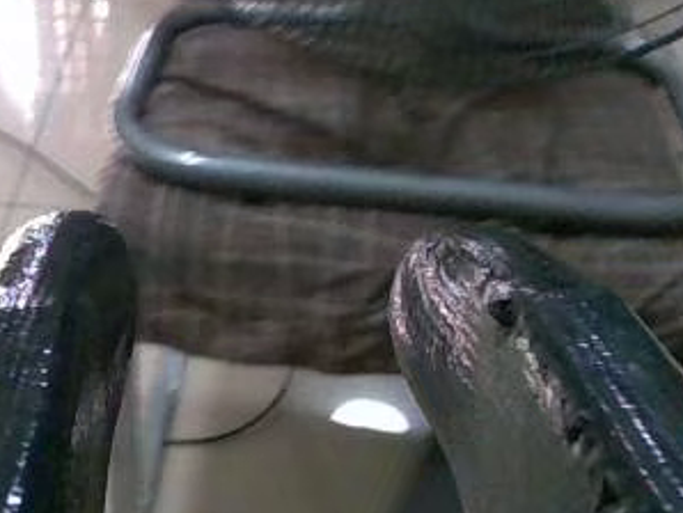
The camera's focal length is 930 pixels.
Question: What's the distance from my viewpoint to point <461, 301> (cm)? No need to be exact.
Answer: About 9 centimetres.

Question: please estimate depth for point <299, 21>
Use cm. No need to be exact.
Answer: I'd say 57 centimetres.

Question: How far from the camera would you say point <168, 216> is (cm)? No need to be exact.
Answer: Looks like 57 centimetres.

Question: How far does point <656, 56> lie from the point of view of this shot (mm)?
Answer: Estimated at 723 millimetres.

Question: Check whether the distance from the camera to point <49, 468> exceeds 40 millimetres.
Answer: Yep

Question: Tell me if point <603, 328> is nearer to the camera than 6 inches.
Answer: Yep

